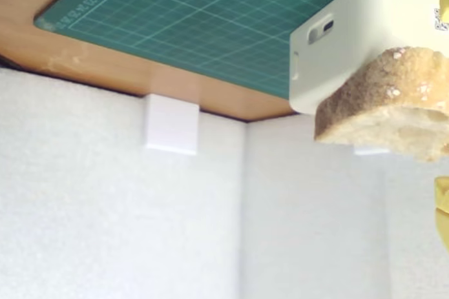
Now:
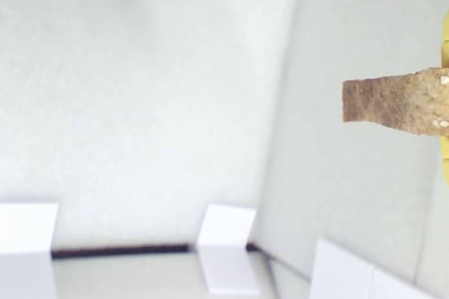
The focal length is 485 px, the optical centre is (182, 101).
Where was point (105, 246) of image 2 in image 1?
out of view
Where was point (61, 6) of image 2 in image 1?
[21, 243]
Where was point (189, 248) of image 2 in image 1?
out of view
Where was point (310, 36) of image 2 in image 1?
[260, 228]
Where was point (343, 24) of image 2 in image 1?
[287, 217]
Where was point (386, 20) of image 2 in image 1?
[323, 214]
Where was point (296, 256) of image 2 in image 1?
out of view
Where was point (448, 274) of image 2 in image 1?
out of view
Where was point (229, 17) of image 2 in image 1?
[182, 222]
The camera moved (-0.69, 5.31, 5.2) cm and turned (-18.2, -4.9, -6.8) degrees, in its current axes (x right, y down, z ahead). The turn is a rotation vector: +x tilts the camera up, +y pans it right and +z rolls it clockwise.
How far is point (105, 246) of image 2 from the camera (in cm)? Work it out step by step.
Match in image 1: out of view, so can't triangulate
Estimated depth ≈ 54.4 cm
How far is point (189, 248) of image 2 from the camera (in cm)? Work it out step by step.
Match in image 1: out of view, so can't triangulate
Estimated depth ≈ 60.7 cm
